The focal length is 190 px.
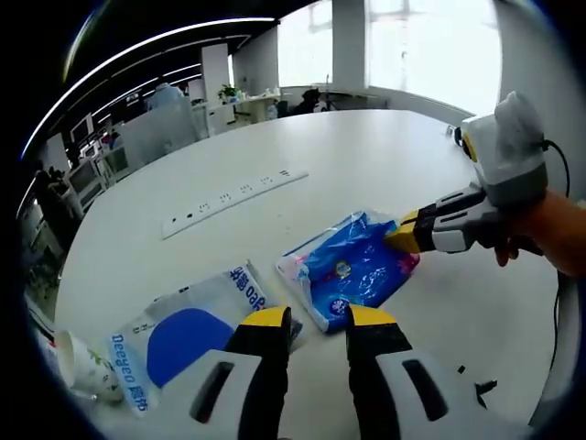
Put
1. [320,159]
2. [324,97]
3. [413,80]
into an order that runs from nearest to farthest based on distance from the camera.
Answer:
1. [320,159]
2. [413,80]
3. [324,97]

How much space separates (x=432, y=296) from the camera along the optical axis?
172 mm

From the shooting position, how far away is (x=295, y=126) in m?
0.68

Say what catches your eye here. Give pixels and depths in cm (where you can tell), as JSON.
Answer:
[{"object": "white desk", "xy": [385, 156], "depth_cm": 44.7}, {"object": "paper cup", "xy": [82, 367]}, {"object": "blue pack", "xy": [352, 270], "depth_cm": 18.8}, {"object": "white-and-blue pack", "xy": [188, 330], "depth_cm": 13.6}, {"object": "power strip", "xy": [233, 197], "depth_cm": 32.0}]

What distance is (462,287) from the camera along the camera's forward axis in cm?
17.3

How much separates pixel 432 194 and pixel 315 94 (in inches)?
90.71

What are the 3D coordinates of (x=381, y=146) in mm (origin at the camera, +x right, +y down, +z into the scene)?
(205, -233, 508)

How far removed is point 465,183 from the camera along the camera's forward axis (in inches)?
14.24

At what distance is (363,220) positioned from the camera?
218 millimetres

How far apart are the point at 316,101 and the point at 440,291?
249.4 cm

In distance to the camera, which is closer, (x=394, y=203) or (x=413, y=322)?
(x=413, y=322)

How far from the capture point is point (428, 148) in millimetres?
530

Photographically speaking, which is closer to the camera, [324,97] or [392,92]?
[392,92]

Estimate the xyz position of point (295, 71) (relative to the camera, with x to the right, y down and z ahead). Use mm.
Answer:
(-317, -3052, 2925)

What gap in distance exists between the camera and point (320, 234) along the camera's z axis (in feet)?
0.80

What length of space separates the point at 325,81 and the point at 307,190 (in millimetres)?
3263

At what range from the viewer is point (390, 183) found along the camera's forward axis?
343mm

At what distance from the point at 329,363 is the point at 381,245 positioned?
135 millimetres
